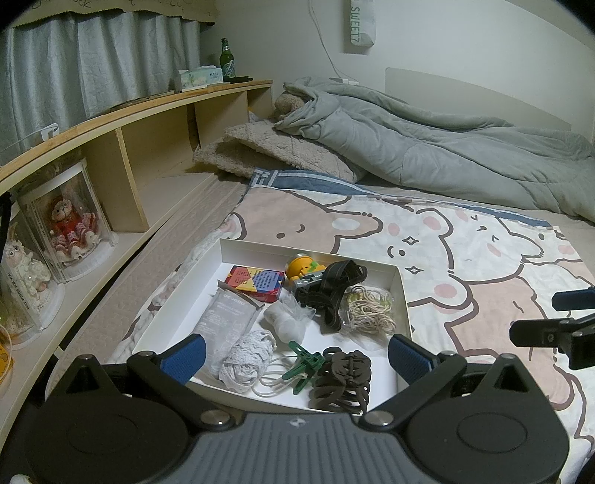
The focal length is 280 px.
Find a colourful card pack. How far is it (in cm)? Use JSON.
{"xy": [257, 282], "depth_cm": 43.2}
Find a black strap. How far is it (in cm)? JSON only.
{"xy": [330, 286], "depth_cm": 40.1}
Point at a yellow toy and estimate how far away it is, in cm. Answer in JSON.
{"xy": [302, 266], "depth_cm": 42.0}
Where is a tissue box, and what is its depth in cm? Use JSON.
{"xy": [198, 77], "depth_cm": 80.9}
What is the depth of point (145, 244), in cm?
58.6
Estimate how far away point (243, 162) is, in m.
0.806
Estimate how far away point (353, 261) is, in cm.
43.4
